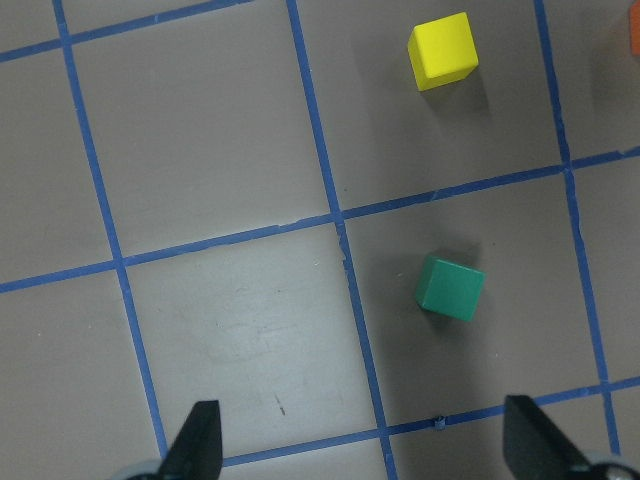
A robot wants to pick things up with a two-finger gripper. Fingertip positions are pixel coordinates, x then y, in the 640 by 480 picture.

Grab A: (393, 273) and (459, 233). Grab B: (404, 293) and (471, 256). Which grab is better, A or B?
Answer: B

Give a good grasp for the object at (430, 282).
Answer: [[433, 321], [468, 250]]

